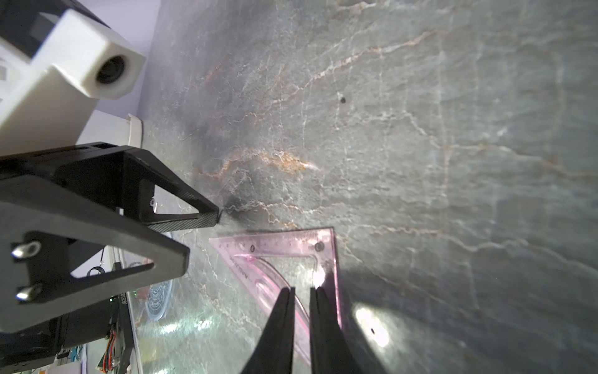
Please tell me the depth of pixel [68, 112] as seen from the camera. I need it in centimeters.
10.5
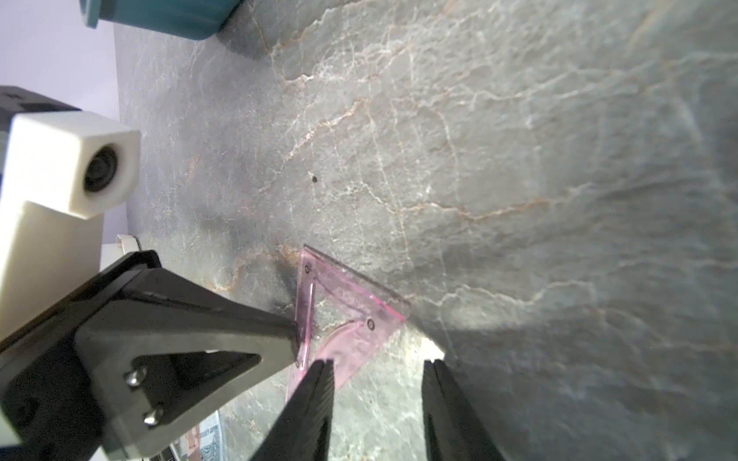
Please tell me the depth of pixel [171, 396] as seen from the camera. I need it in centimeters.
13.4
